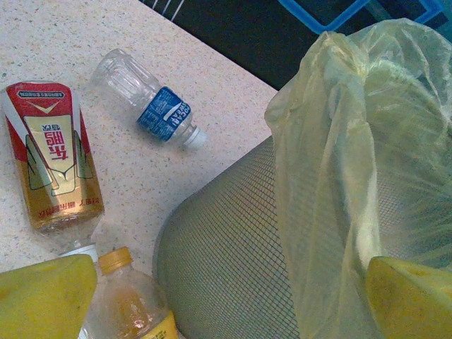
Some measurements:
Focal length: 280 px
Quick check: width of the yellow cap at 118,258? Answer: 1.7 centimeters.
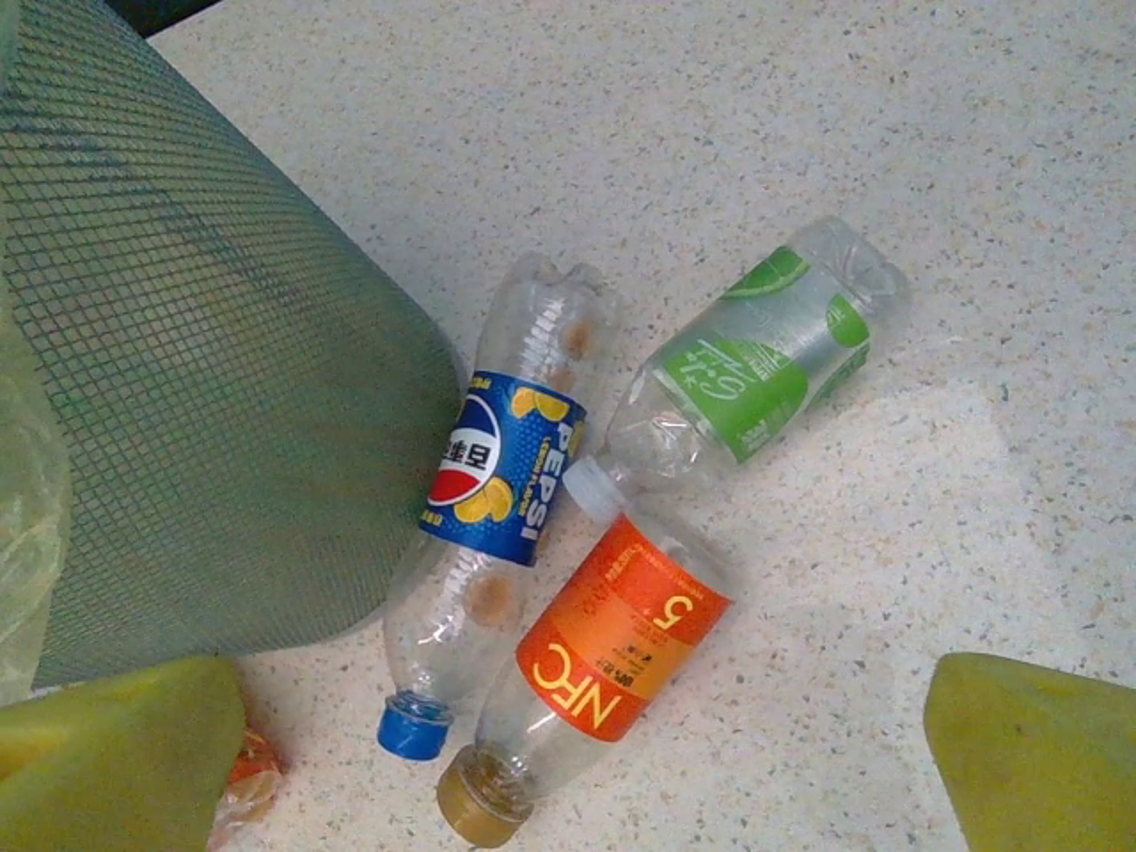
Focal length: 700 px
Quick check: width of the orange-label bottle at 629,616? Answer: 7.4 centimeters.
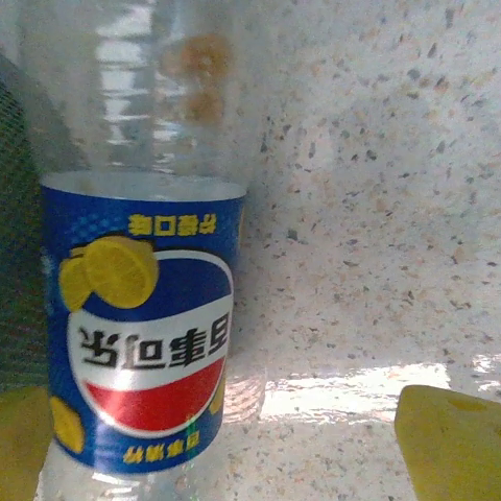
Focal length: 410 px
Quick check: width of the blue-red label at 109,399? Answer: 5.1 centimeters.
